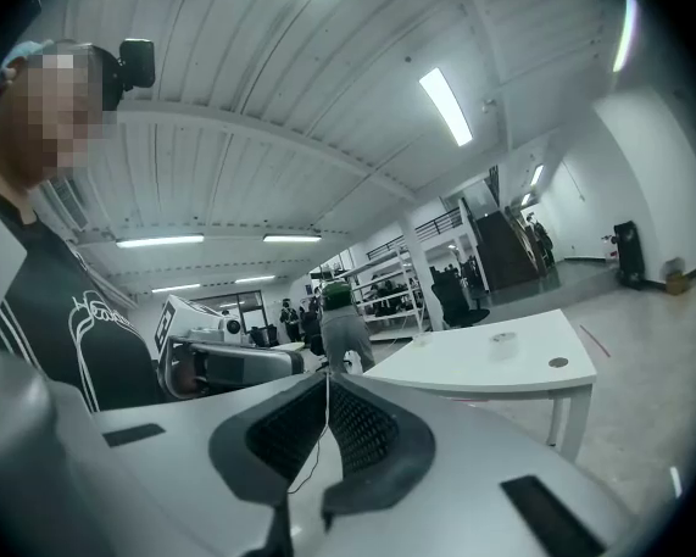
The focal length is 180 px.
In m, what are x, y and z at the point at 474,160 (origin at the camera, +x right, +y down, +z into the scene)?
(2.046, -1.869, 2.351)

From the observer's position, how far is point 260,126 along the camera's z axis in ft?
3.74

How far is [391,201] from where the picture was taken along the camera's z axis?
3310 mm

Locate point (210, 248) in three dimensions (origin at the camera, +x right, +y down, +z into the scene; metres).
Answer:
(-2.418, -0.550, 2.718)

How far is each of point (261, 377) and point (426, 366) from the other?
669 mm

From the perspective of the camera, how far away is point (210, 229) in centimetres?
219.1

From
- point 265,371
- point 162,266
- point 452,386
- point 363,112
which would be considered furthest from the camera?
point 162,266

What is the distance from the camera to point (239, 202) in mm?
2025

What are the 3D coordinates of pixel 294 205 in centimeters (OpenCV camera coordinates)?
(-77.9, -108.5, 253.1)

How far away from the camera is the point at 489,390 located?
0.37m

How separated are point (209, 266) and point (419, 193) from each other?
4529mm

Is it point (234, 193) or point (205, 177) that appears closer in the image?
point (205, 177)

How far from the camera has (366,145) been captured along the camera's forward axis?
181.0cm

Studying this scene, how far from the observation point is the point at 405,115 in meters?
1.48

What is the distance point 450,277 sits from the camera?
2525 millimetres

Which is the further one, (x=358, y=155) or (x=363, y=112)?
(x=358, y=155)

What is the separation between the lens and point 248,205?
7.021 ft

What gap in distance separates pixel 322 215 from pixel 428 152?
6.197 feet

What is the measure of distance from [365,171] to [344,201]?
2.668 feet

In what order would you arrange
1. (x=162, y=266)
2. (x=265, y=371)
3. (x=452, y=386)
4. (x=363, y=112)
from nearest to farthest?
(x=265, y=371) → (x=452, y=386) → (x=363, y=112) → (x=162, y=266)

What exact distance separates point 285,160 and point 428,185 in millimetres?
2499

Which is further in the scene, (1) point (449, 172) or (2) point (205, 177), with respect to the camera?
(1) point (449, 172)

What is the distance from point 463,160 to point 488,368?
327.4 centimetres
